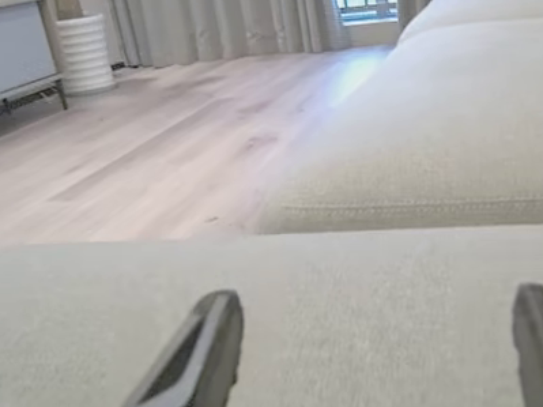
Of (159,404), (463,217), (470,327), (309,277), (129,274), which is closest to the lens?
(159,404)

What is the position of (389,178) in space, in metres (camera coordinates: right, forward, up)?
(0.120, 0.673, 0.025)

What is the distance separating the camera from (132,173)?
6.976 ft

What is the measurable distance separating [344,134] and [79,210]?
1217mm

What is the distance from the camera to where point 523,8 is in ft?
5.604

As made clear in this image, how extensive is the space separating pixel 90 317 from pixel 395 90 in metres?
0.664

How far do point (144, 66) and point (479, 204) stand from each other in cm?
386.5

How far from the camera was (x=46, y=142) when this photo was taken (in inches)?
105.98

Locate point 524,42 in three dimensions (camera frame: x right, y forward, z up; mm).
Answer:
(448, 1165, 287)

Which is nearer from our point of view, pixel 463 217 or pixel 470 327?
pixel 470 327

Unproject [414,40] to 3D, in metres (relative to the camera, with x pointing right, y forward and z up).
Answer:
(0.308, 1.447, 0.352)

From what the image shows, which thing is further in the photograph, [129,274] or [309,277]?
[129,274]

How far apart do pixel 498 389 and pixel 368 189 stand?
404 millimetres

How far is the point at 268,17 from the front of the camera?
13.047 ft

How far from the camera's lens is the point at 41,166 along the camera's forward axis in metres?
2.386

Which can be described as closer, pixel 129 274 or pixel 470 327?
pixel 470 327

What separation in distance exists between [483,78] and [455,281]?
0.647 meters

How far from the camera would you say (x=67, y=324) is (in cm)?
40.9

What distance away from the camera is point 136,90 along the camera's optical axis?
136.68 inches

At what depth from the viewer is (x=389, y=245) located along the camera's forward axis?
0.449 m

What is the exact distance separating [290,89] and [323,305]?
2.710 metres

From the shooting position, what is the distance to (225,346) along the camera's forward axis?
100 mm

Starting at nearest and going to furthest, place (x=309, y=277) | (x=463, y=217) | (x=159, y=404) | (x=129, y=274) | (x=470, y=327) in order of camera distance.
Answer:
(x=159, y=404), (x=470, y=327), (x=309, y=277), (x=129, y=274), (x=463, y=217)
